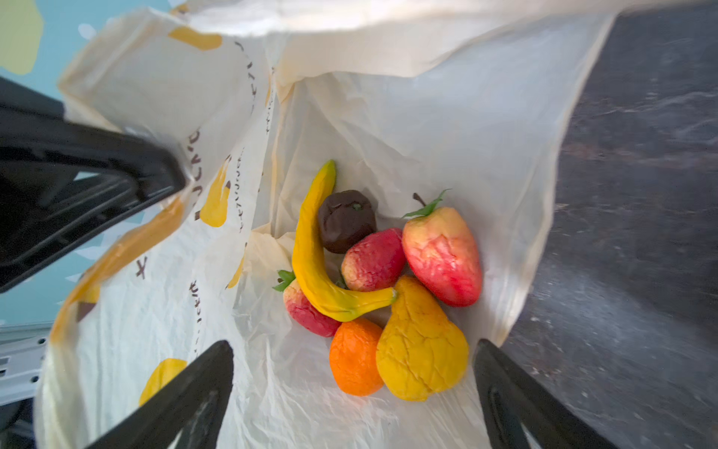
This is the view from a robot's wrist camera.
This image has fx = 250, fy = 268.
The yellow pear-shaped fruit at pixel (422, 346), compared to the banana, appears on the right side in the image.
Sliding the tangerine over to the dark brown fruit at pixel (346, 219) would move it in the image in this vertical direction: up.
Toward the banana, the yellow pear-shaped fruit at pixel (422, 346) must move in the image in this vertical direction: up.
